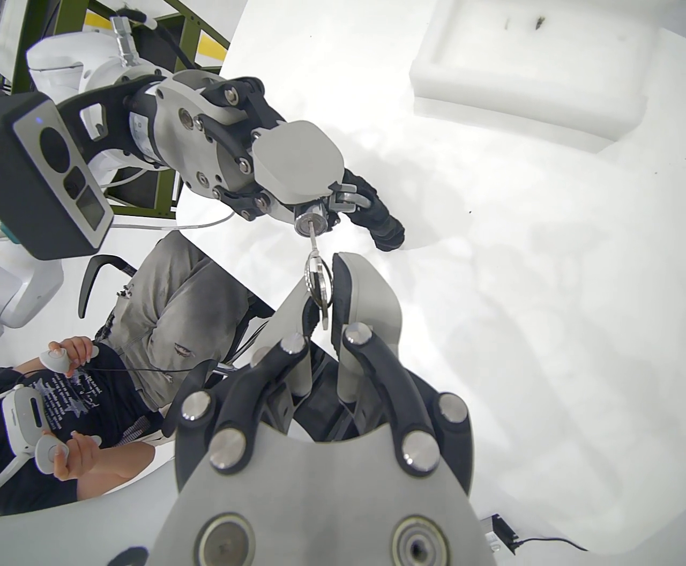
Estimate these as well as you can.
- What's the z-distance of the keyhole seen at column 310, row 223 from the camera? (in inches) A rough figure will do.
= 6
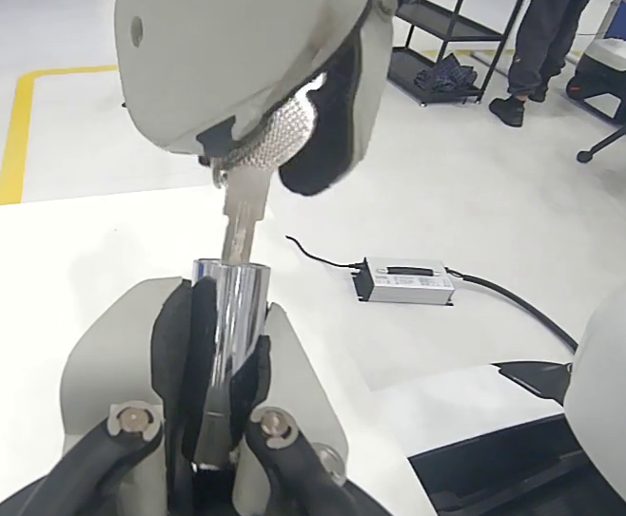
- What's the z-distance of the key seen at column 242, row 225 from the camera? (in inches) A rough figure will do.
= 4
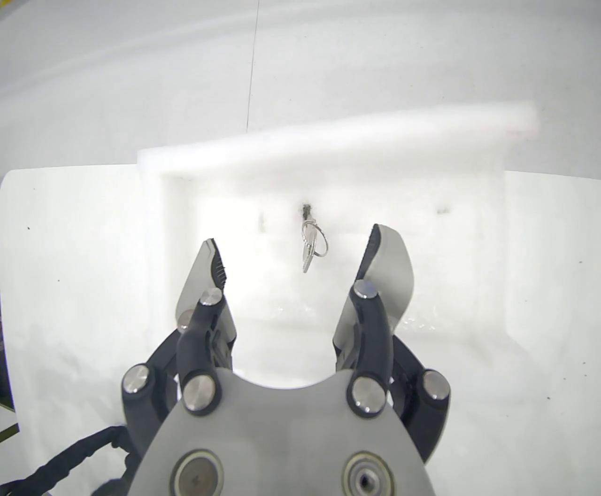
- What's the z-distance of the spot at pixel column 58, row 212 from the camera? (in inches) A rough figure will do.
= 10
